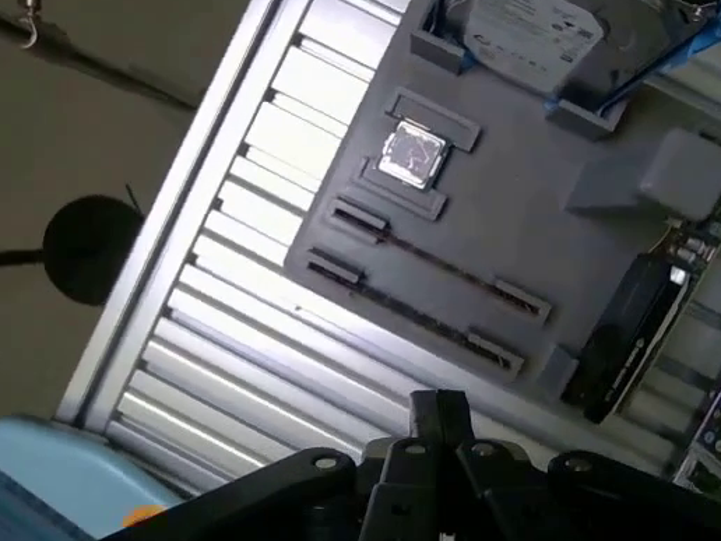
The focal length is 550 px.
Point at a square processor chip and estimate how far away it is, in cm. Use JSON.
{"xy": [414, 153], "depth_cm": 33.5}
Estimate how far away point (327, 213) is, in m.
0.326
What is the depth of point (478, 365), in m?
0.349
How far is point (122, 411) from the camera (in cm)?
37.1
